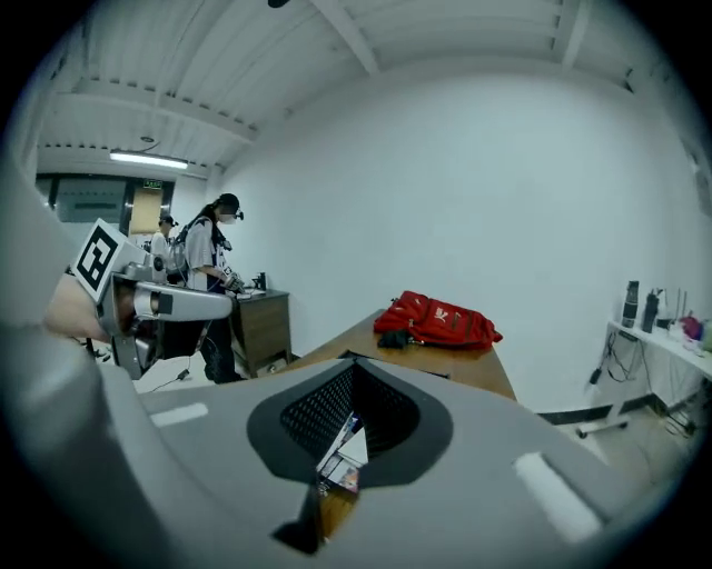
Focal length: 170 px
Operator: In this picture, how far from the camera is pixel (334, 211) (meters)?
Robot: 1.166 m.
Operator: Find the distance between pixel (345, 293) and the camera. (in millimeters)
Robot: 1187 mm.
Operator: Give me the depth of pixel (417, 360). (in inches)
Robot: 19.1 in.
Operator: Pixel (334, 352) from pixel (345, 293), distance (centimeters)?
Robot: 66.8 cm.
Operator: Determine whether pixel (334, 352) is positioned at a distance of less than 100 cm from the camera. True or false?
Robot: True.
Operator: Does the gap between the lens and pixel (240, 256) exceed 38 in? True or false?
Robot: True.
